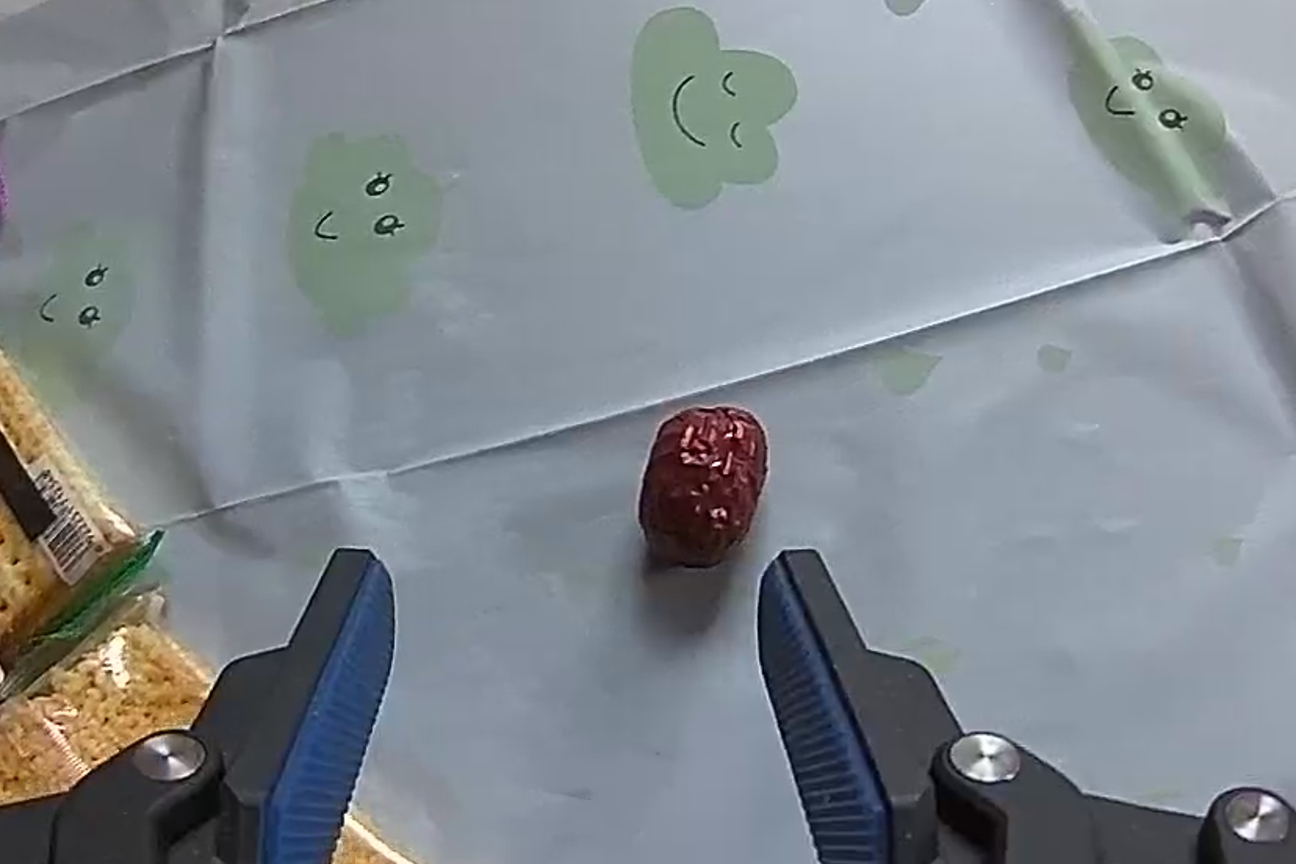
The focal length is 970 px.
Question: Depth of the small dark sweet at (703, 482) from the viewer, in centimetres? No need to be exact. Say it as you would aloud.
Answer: Eighteen centimetres

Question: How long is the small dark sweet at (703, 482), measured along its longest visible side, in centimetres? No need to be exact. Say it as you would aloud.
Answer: Three centimetres

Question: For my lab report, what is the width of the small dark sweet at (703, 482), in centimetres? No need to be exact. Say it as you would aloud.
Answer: Two centimetres

